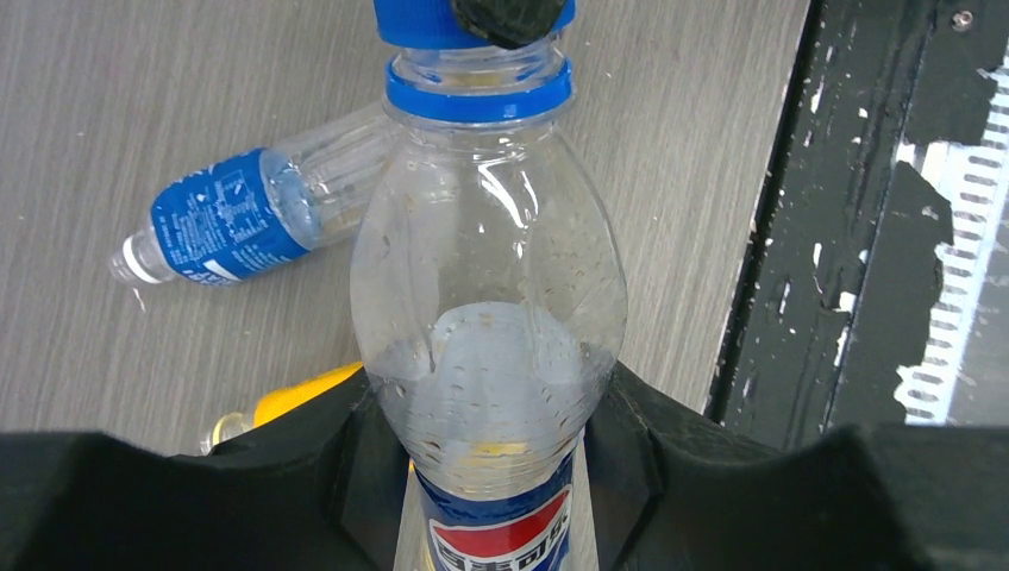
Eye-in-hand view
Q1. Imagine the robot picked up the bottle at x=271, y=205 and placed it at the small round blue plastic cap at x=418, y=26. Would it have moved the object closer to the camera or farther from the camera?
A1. Closer

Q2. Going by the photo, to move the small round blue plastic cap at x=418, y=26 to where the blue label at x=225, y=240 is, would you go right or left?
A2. Left

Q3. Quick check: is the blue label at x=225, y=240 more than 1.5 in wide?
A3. Yes

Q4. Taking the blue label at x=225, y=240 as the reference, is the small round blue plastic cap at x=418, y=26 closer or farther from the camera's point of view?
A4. Closer

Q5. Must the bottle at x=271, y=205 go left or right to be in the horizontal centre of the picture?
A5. Right

